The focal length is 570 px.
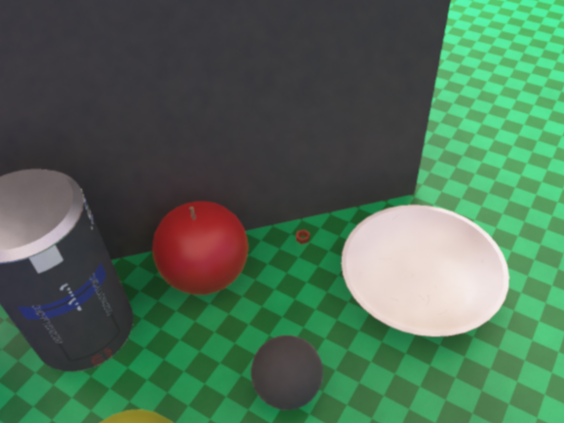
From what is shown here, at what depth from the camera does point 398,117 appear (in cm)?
39.5

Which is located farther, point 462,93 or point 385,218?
point 462,93

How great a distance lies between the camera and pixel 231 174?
39.4 centimetres

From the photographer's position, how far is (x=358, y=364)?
36.0 cm

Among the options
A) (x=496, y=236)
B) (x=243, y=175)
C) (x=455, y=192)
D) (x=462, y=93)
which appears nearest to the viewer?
(x=243, y=175)

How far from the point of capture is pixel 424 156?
48.9cm

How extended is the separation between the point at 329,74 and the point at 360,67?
0.067 ft

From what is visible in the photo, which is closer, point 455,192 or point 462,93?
point 455,192

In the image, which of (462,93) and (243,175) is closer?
(243,175)

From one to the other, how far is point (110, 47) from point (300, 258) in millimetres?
198

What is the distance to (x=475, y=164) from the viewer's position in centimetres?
48.0

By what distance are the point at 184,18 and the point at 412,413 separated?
26.1 cm

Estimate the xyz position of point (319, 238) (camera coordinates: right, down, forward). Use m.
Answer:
(0.028, 0.020, 0.431)

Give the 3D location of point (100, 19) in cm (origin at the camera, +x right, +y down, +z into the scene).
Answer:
(-9.4, -9.9, 29.5)

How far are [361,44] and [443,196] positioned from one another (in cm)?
16.4

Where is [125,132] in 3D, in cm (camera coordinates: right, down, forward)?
(-9.6, -4.9, 34.7)

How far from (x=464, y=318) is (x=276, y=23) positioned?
21.8cm

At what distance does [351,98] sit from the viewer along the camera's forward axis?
1.223 ft

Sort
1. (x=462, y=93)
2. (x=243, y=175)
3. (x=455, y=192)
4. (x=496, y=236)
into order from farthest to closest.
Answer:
(x=462, y=93), (x=455, y=192), (x=496, y=236), (x=243, y=175)

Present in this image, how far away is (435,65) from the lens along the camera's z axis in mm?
371

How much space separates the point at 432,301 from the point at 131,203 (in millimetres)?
216

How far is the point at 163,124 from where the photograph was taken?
0.350 meters

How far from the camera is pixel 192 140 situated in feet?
1.197
